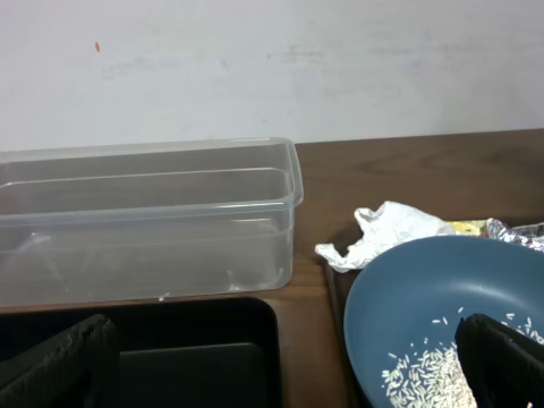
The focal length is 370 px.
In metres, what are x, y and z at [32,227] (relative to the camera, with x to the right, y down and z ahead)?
(-0.185, 0.018, 0.289)

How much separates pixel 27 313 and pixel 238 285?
15.9 centimetres

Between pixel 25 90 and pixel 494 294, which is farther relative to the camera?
pixel 25 90

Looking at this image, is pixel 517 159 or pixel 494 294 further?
pixel 517 159

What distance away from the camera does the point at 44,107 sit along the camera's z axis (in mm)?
579

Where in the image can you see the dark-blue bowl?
(465, 283)

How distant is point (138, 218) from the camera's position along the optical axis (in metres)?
0.280

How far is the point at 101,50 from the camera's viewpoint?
541 millimetres

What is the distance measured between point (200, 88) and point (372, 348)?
1.510ft

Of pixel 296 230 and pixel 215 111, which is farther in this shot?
pixel 215 111

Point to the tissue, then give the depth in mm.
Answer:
(391, 227), 360 mm

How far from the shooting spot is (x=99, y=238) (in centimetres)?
29.8

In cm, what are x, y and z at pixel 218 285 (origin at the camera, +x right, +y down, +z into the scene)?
(-4.8, 7.2, 33.1)

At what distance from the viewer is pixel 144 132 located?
0.606 meters

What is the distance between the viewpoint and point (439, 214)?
0.421 meters

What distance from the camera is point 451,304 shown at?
295 millimetres

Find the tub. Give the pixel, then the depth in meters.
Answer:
[113,221], 0.281 meters

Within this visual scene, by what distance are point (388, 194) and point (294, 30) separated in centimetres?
27.7

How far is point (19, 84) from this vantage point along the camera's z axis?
56.1cm

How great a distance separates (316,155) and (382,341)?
361mm
